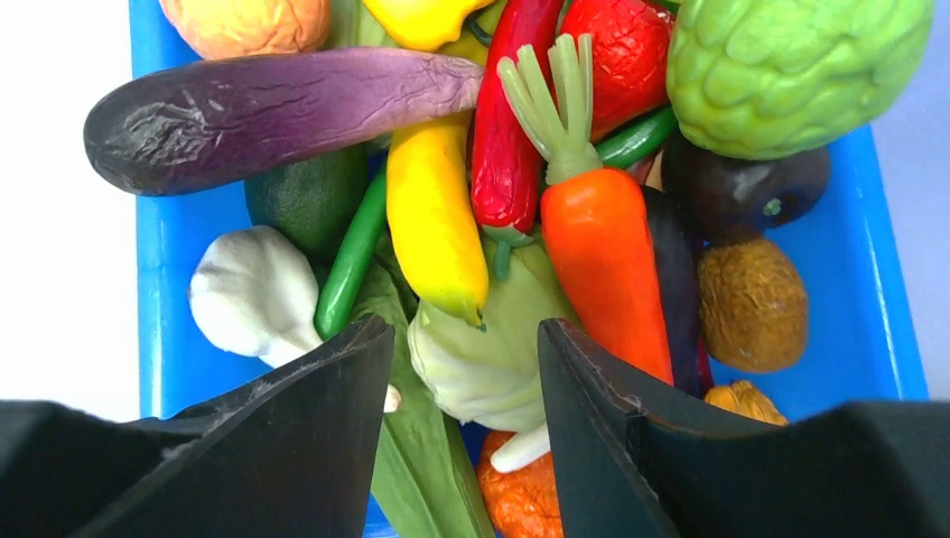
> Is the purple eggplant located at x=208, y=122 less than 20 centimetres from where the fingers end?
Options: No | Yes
Yes
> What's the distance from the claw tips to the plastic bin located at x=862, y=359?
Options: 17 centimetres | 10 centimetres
17 centimetres
